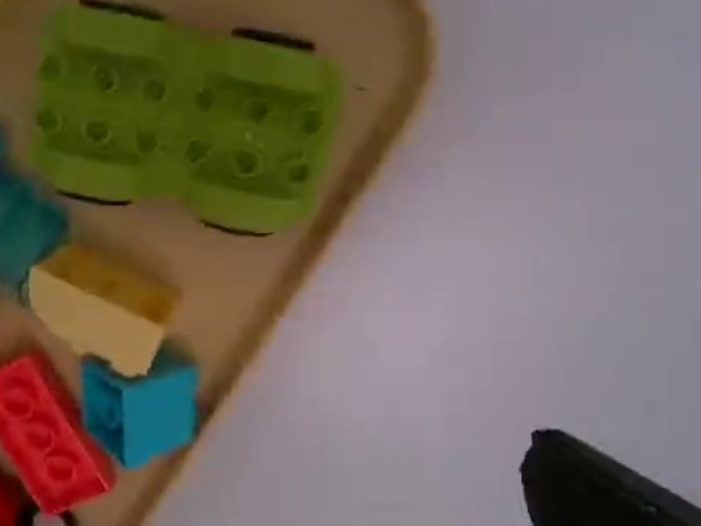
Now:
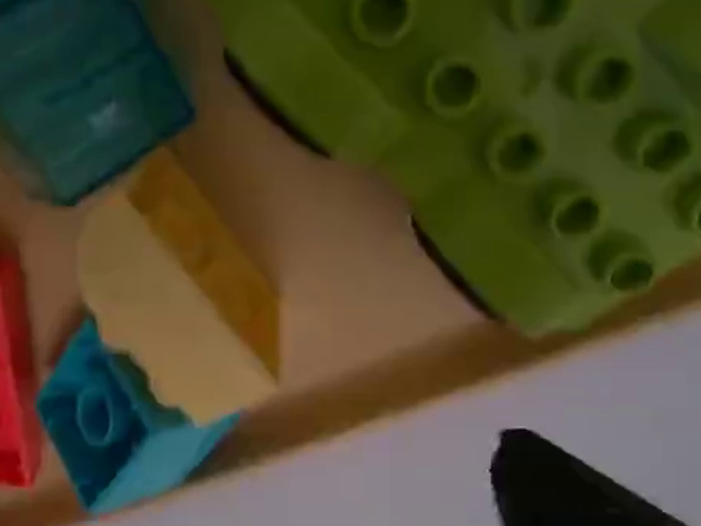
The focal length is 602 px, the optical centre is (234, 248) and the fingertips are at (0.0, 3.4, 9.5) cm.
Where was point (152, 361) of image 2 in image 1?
[105, 351]
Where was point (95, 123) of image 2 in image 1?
[24, 248]
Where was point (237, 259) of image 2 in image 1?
[137, 283]
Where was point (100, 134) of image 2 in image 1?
[32, 253]
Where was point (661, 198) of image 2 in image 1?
[278, 131]
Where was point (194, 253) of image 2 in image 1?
[98, 285]
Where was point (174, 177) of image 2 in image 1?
[81, 257]
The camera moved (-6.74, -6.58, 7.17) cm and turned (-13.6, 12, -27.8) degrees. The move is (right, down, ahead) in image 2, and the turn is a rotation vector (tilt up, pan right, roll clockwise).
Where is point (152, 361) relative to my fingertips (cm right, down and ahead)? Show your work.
In image 1: (105, 351)
Lens distortion: small
Without the rotation = (105, 351) rotated by (13.6, -12, 27.8) degrees = (-32, 105)
Shift in y = 105 - 361 = -256 px
Pixels from centre = 105 - 248 = -143 px
Depth = (focal length · move down - pixels from centre · move ahead) / shift = (602 · (-6.58) - (-143) · 7.17) / (-256) = (-3961.16 - (-1025.31)) / (-256) = -2935.85 / (-256) = 11.5 cm
Right of the camera = (x - centre x) · depth / focal length = (152 - 234) · 11.5 / 602 = -1.6 cm
Down from the camera = (y - centre y) · depth / focal length = (361 - 248) · 11.5 / 602 = 2.2 cm
Offset = (right, down, depth) - fingertips = (-1.6, 2.2, 11.5) - (0.0, 3.4, 9.5) = (-1.6, -1.2, 2.0) cm
Between the fingers? no
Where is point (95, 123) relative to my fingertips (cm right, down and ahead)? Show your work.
In image 1: (24, 248)
Lens distortion: small
Without the rotation = (24, 248) rotated by (13.6, -12, 27.8) degrees = (-75, -49)
Shift in y = -49 - 123 = -172 px
Pixels from centre = -49 - 248 = -297 px
Depth = (focal length · move down - pixels from centre · move ahead) / shift = (602 · (-6.58) - (-297) · 7.17) / (-172) = (-3961.16 - (-2129.49)) / (-172) = -1831.67 / (-172) = 10.6 cm
Right of the camera = (x - centre x) · depth / focal length = (95 - 234) · 10.6 / 602 = -2.4 cm
Down from the camera = (y - centre y) · depth / focal length = (123 - 248) · 10.6 / 602 = -2.2 cm
Offset = (right, down, depth) - fingertips = (-2.4, -2.2, 10.6) - (0.0, 3.4, 9.5) = (-2.4, -5.6, 1.1) cm
Between the fingers? no
